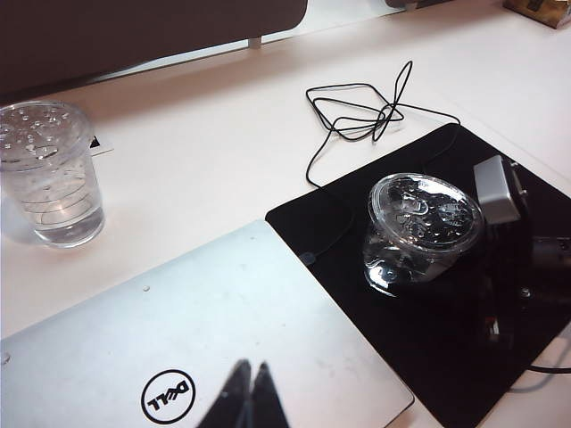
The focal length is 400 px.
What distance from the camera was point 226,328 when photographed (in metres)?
0.36

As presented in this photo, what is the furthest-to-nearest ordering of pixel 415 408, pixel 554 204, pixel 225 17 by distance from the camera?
pixel 225 17
pixel 554 204
pixel 415 408

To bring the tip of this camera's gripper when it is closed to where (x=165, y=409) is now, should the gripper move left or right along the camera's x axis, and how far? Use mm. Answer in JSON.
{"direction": "left", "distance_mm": 88}

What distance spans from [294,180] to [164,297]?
0.22 meters

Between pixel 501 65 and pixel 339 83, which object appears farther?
pixel 501 65

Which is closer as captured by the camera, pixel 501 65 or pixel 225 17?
pixel 225 17

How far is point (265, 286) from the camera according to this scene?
0.39 m

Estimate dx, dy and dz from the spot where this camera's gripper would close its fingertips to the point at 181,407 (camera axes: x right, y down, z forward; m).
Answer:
(-0.076, 0.109, 0.216)

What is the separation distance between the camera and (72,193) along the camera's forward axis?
14.60 inches

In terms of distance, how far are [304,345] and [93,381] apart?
0.17 meters

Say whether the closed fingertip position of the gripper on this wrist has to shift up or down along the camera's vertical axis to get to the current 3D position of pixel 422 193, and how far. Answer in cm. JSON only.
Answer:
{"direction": "up", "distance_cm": 5.7}

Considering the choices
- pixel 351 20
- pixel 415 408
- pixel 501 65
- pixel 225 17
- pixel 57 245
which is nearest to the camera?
pixel 415 408

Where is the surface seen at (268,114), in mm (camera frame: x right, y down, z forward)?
(-36, -150, 602)

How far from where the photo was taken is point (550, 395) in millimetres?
364

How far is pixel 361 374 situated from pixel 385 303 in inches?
3.38

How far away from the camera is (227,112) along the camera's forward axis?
595mm

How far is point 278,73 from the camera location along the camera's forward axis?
2.231 ft

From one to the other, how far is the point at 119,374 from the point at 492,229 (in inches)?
13.45

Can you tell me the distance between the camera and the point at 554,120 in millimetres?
667

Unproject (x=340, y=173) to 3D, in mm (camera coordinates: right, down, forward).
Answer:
(62, -55, 532)

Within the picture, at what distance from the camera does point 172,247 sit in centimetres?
42.9

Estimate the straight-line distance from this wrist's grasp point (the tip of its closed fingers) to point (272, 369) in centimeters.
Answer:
25.9

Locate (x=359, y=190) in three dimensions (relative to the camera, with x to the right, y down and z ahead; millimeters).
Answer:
(83, -31, 509)

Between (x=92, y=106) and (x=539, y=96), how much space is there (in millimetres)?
730

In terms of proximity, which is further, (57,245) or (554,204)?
(554,204)

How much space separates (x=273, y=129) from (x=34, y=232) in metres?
0.32

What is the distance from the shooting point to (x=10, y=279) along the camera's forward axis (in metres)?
0.39
